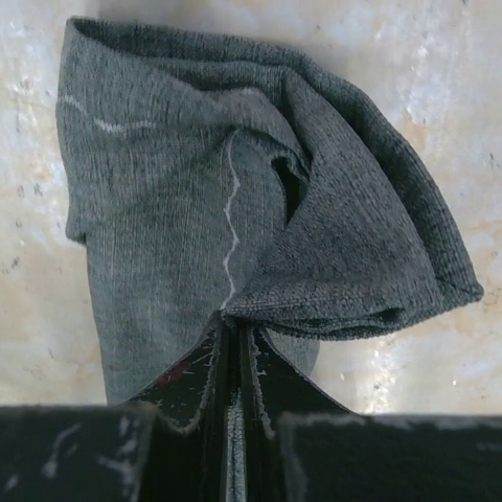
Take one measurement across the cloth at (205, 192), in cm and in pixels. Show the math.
Real span: about 12.3 cm
Endpoints: (68, 214), (420, 160)
Apparent span = sqrt((420 - 68)^2 + (214 - 160)^2) = 356 px
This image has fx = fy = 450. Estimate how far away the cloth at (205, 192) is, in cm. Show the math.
Depth = focal length * real span / apparent span = 450 * 12.3 / 356 = 15.5 cm
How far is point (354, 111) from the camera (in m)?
0.146
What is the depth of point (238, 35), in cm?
14.4
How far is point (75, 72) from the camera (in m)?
0.135
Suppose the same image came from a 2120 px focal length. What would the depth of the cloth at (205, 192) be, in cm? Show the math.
Depth = focal length * real span / apparent span = 2120 * 12.3 / 356 = 73.2 cm
